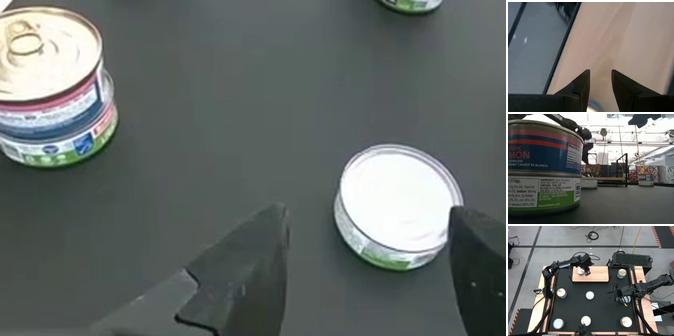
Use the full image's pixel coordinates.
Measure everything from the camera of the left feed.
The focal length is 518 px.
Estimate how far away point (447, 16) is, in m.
0.547
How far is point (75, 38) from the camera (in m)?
0.338
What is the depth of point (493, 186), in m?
0.413
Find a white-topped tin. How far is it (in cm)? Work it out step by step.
Location: (400, 206)
Opposite edges: (372, 265), (416, 150)
Size in pixels = √((416 - 372)² + (265 - 150)²) = 123 px
Actual size ≈ 8.9 cm
Distance = focal length · actual size / size in pixels = 518 · 8.9 / 123 = 37.5 cm
